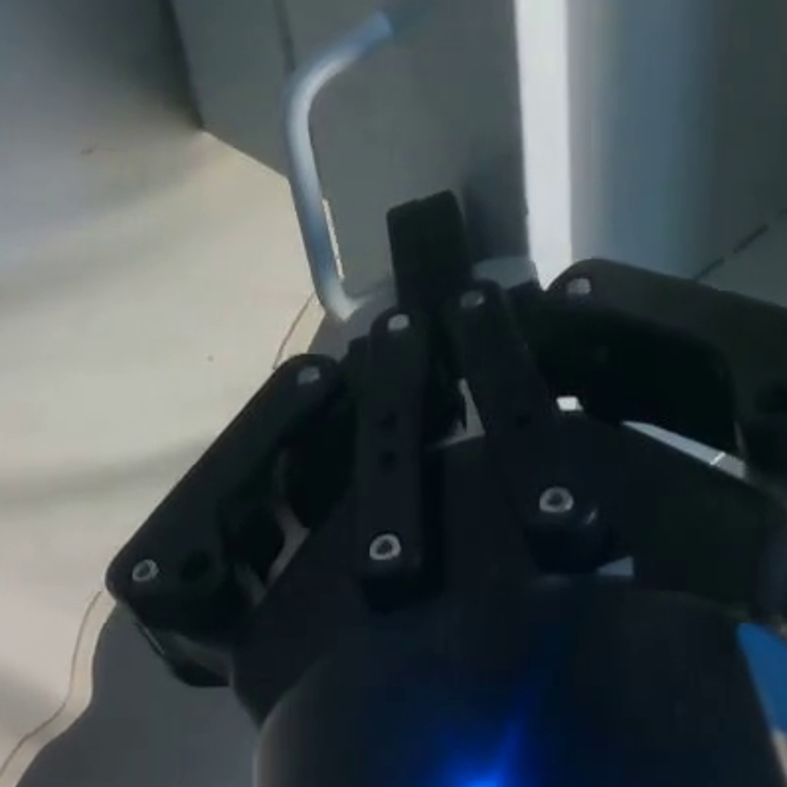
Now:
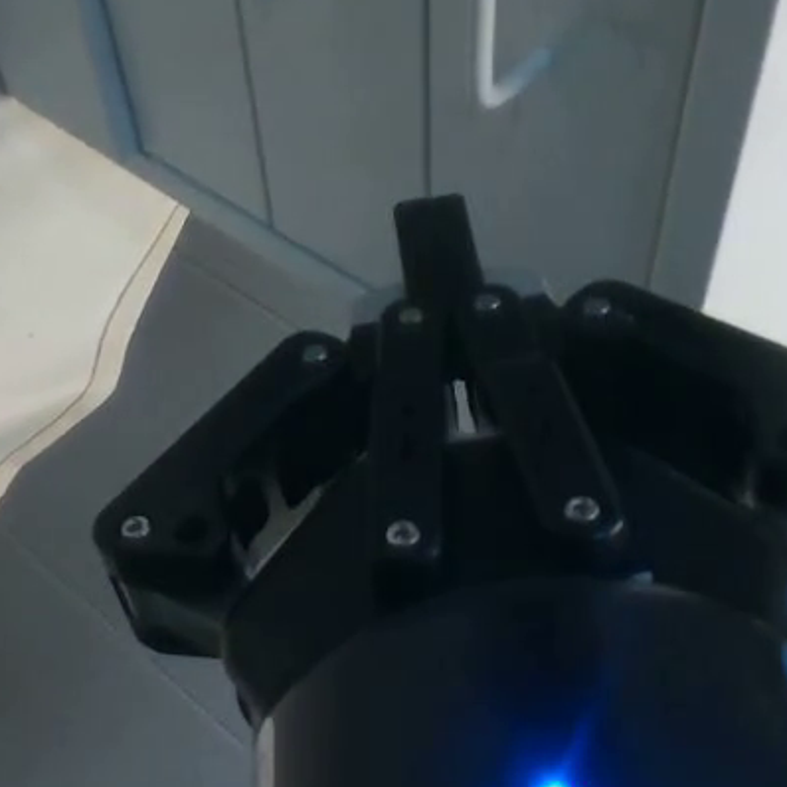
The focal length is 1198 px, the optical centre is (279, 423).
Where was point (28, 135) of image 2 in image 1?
[216, 165]
